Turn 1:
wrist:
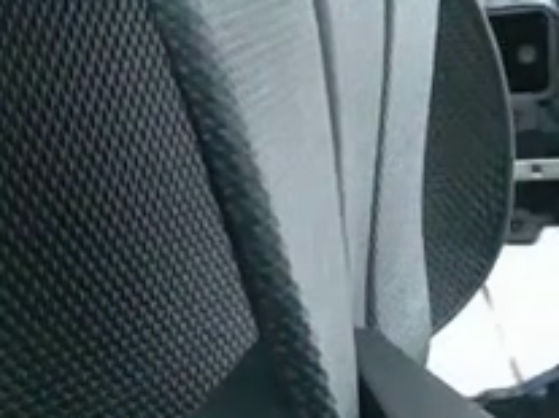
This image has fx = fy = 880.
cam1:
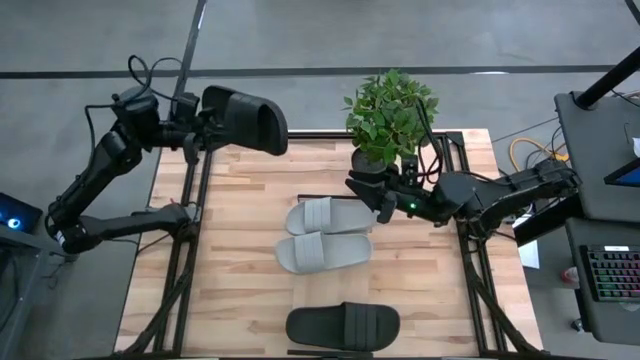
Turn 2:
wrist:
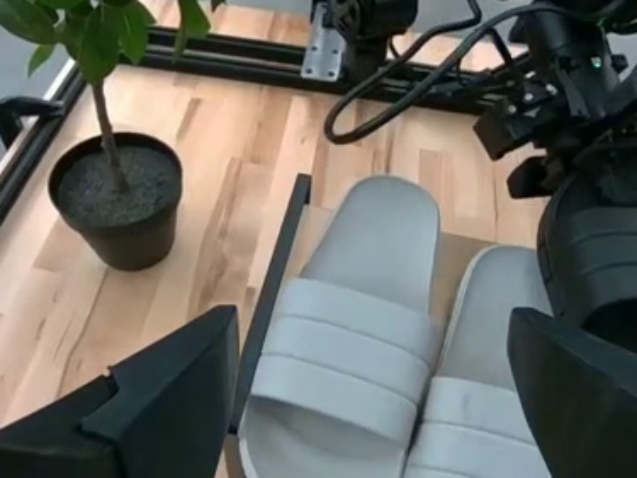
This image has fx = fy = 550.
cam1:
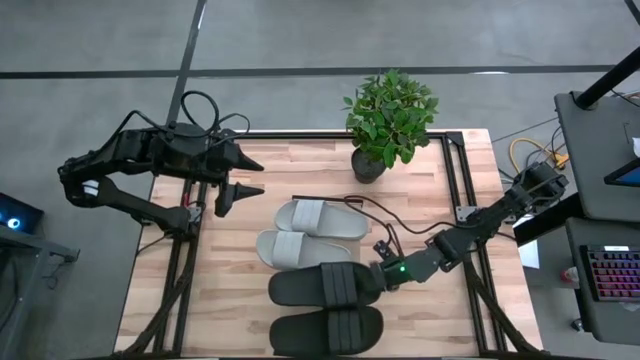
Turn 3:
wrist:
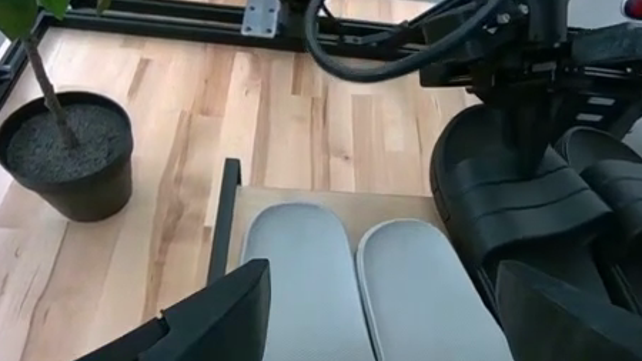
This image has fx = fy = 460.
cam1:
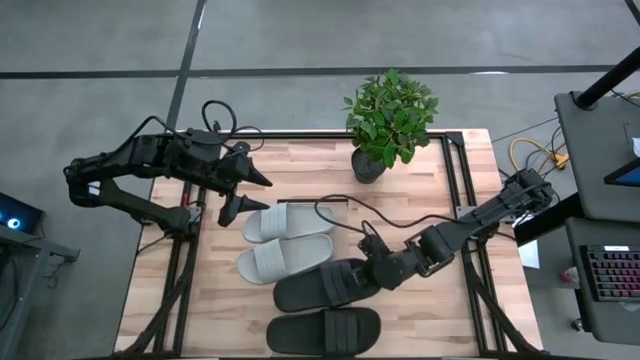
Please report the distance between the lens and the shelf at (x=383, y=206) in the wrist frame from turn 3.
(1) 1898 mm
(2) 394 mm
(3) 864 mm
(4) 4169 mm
2

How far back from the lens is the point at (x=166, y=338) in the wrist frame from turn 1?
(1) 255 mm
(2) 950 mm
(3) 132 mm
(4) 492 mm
3

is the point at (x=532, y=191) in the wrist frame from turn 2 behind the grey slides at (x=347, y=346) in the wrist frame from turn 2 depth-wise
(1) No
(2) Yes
2

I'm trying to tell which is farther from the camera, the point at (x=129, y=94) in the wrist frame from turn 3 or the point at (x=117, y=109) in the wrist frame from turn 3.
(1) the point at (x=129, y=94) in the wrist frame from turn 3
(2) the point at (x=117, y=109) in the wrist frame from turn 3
1

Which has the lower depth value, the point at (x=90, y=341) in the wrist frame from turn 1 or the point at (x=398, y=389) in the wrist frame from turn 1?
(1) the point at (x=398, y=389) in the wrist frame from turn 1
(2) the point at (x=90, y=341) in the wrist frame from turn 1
1

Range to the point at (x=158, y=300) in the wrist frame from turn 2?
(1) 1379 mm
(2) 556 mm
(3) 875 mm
2

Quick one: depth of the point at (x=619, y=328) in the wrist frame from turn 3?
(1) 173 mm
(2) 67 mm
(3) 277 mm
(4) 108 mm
2

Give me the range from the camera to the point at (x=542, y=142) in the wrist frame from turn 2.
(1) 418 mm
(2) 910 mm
1

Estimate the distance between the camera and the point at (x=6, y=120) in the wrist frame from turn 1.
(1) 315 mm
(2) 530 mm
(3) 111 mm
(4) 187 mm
3

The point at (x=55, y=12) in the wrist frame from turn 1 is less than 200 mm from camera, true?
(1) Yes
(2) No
1

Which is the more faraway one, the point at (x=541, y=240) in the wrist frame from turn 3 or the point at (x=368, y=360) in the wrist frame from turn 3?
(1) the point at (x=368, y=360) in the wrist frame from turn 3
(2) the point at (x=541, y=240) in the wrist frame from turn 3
2

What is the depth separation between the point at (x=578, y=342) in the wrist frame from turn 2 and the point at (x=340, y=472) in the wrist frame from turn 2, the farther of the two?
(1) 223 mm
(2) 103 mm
1

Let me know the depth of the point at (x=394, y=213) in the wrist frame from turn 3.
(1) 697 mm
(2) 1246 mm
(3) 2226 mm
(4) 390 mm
4

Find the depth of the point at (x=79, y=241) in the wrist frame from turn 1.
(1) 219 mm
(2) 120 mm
2

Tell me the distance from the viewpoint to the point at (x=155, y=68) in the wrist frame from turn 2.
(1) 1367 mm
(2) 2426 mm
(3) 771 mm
3

